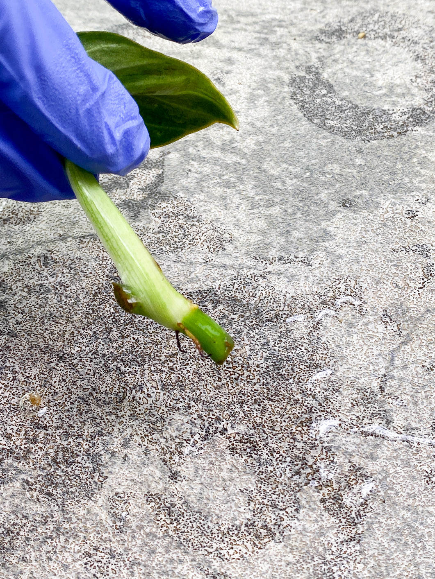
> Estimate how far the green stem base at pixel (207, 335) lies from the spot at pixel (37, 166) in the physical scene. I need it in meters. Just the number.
0.077
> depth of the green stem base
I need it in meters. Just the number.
0.206
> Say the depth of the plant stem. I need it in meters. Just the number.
0.203
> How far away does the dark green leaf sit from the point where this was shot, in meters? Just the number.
0.237
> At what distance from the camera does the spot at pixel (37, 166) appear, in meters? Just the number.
0.237
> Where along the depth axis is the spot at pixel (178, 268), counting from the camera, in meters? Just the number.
0.283
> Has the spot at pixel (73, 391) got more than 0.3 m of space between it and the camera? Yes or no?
No
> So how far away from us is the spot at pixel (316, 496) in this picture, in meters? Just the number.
0.221
